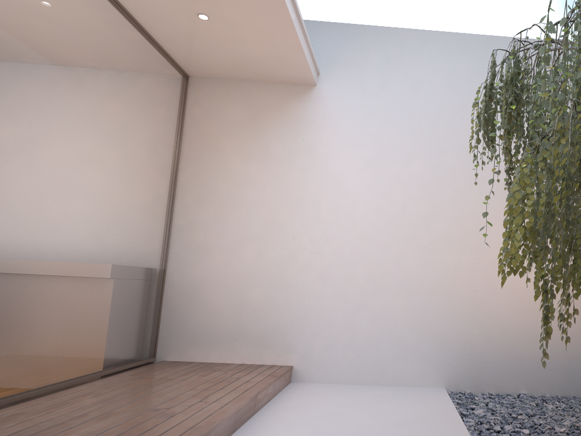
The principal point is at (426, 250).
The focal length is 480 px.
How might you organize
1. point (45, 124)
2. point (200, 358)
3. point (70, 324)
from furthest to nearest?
point (200, 358) → point (70, 324) → point (45, 124)

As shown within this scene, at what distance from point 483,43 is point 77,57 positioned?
3.12 meters

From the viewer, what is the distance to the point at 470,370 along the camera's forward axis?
4.14 metres

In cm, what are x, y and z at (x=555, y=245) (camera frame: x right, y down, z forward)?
(42, -2, 151)

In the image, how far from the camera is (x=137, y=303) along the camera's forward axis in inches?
143

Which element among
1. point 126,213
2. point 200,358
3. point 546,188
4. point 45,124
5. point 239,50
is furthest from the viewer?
point 200,358

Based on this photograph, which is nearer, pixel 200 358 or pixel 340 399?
pixel 340 399

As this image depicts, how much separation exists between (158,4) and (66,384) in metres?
2.46

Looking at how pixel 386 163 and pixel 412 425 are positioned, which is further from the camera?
pixel 386 163

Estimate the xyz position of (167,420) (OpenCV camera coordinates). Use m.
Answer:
(-1.22, 0.82, 2.29)

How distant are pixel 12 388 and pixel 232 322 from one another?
1.64m

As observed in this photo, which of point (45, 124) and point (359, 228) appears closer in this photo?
point (45, 124)

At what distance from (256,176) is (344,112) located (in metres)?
0.95

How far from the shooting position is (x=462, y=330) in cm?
416

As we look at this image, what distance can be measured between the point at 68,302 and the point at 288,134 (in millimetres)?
2100

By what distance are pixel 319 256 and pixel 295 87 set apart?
153 centimetres

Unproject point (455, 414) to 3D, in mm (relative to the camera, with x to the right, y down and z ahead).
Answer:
(233, 1114, 3244)

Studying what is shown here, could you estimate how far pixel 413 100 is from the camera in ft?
14.1

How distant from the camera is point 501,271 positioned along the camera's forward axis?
1390 millimetres

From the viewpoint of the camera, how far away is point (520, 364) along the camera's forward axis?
4168 millimetres

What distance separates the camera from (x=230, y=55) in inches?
149

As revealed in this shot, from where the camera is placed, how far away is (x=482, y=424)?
3157mm

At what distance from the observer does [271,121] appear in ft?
13.8
